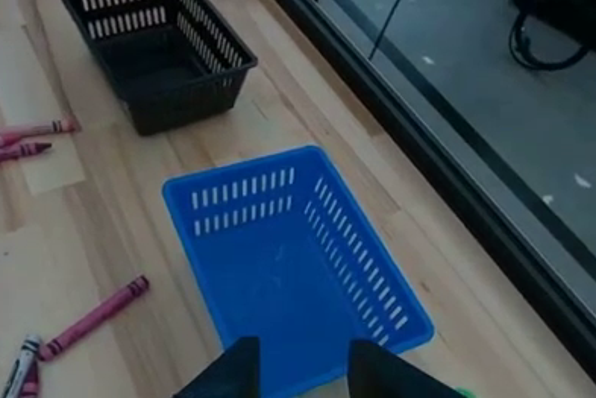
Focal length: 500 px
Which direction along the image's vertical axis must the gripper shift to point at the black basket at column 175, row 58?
Up.
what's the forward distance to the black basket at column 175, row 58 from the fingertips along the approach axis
Approximately 0.401 metres.
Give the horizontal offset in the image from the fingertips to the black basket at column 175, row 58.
Left by 0.092 metres.
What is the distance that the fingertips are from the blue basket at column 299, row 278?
Approximately 0.239 metres.
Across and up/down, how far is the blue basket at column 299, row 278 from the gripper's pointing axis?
Right by 0.015 metres, down by 0.070 metres.
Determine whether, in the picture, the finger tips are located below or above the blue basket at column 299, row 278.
Below.
